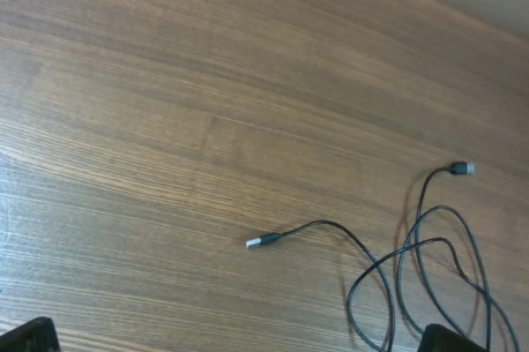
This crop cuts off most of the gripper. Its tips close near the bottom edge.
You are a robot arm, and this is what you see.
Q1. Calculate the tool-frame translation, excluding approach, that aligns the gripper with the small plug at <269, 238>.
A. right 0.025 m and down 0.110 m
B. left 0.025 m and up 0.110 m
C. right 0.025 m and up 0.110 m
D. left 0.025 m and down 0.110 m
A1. A

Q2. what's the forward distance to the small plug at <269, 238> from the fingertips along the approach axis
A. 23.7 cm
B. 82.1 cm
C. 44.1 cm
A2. A

